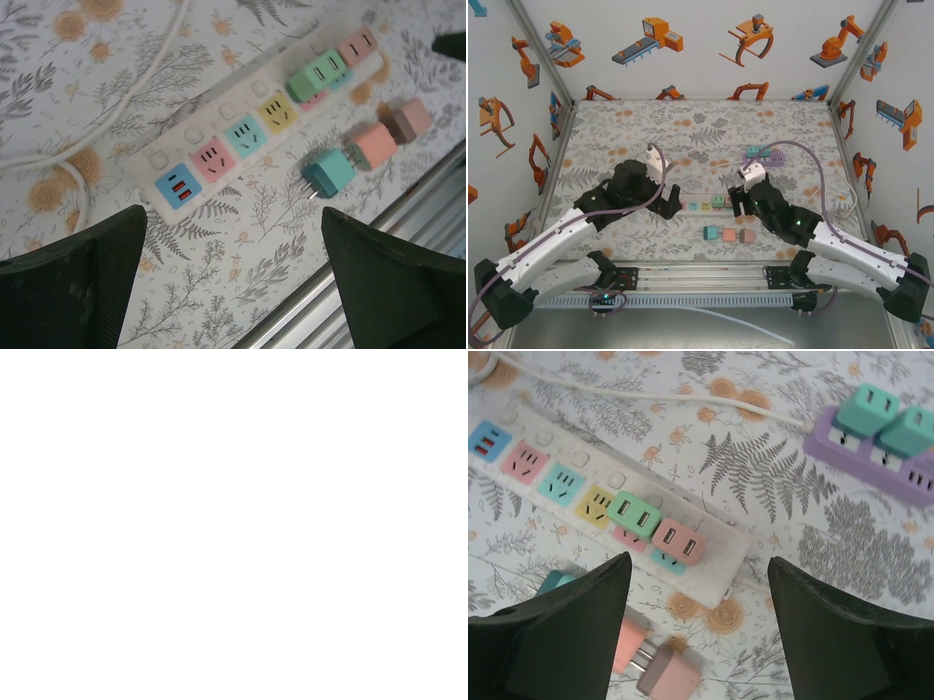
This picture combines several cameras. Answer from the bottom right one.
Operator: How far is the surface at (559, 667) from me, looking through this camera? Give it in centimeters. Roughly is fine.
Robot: 8 cm.
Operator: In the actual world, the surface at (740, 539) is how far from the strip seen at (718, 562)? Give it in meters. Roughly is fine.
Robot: 0.03 m.
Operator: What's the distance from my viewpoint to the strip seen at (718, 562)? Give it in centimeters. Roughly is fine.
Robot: 27 cm.
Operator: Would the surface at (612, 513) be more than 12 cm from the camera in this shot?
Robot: Yep.
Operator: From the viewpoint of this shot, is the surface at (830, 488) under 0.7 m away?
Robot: Yep.
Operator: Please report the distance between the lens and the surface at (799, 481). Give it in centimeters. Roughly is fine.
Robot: 32 cm.
